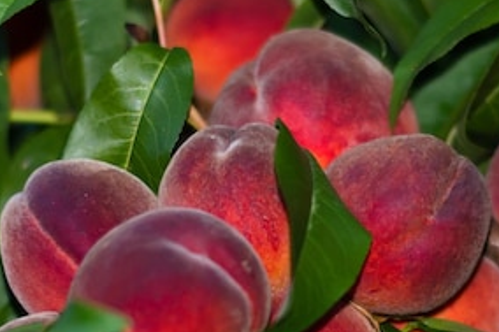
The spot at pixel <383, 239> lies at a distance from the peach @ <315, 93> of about 9 cm.
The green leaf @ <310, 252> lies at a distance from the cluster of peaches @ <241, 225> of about 8 cm.
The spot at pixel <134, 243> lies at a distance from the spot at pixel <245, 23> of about 33 cm.
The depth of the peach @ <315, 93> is 89 cm.
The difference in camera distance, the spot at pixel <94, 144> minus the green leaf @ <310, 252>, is 13 cm.
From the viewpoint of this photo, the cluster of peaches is 80 cm away.
